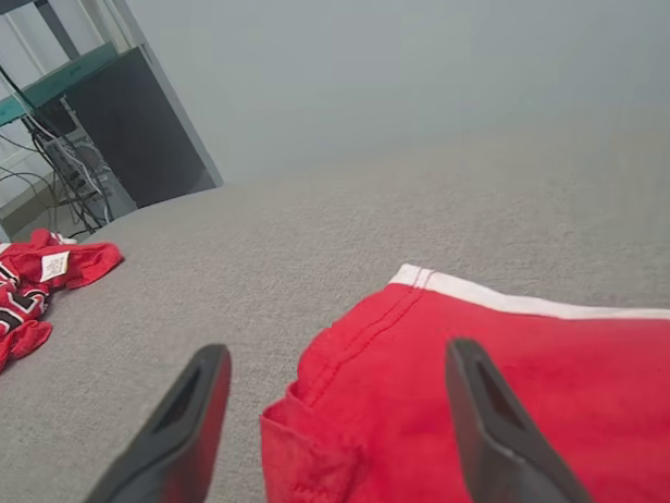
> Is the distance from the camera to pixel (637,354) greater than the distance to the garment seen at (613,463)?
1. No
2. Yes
2. Yes
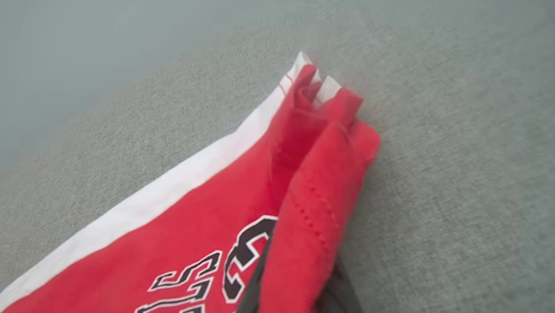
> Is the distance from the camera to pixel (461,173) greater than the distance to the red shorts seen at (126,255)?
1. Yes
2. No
2. No
